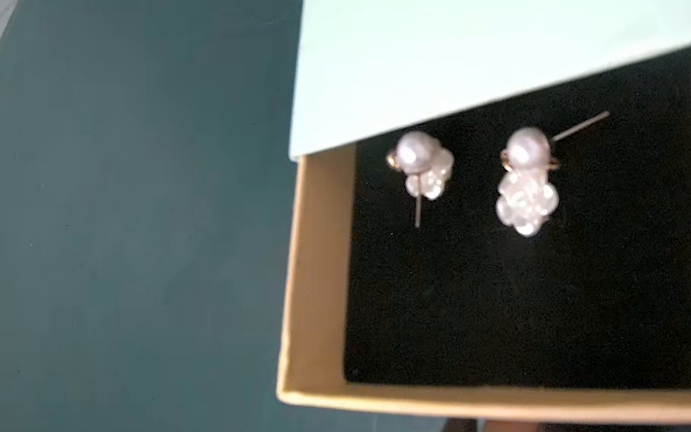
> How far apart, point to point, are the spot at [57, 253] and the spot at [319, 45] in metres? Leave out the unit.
0.220
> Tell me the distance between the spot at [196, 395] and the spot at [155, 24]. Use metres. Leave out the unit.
0.174
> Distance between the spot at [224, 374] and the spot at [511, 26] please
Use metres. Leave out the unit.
0.144
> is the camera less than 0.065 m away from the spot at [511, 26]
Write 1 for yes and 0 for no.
0
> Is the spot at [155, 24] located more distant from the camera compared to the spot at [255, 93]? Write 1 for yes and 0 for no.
1
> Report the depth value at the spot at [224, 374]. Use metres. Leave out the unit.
0.189
